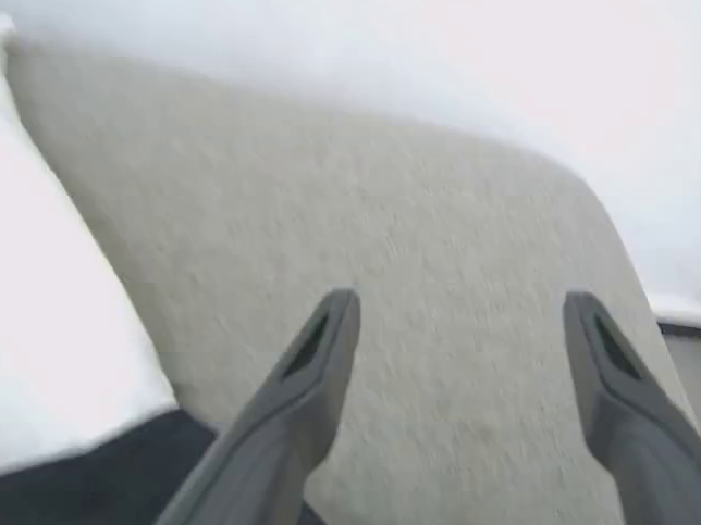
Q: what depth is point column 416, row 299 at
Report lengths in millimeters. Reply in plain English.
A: The range from the camera to point column 416, row 299 is 287 millimeters.
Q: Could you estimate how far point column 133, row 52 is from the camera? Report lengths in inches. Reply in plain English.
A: The camera sees point column 133, row 52 at a depth of 19.2 inches.
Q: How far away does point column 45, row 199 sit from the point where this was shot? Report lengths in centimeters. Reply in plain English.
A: The distance from the camera to point column 45, row 199 is 25.4 centimeters.
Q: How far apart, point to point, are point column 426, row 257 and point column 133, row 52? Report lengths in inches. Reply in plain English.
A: A string stretched from point column 426, row 257 to point column 133, row 52 would measure 13.2 inches.
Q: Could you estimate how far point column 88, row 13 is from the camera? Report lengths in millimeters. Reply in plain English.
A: The z-distance from the camera to point column 88, row 13 is 465 millimeters.
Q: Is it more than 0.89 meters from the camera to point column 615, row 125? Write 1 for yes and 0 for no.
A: 0
